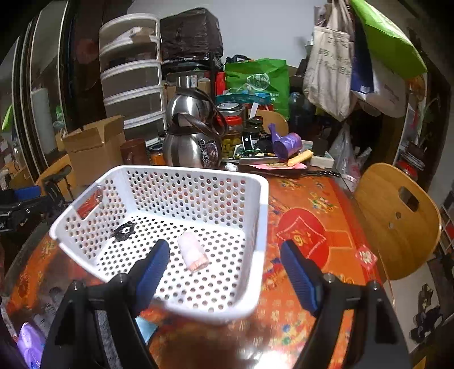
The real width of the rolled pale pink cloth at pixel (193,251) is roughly 3.7 centimetres.
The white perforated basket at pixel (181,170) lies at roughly 28.8 centimetres from the camera.
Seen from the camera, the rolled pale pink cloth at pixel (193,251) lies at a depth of 25.8 centimetres.
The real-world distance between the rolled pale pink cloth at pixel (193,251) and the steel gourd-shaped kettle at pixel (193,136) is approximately 26.1 centimetres.
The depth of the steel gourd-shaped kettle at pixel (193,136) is 38.9 centimetres.
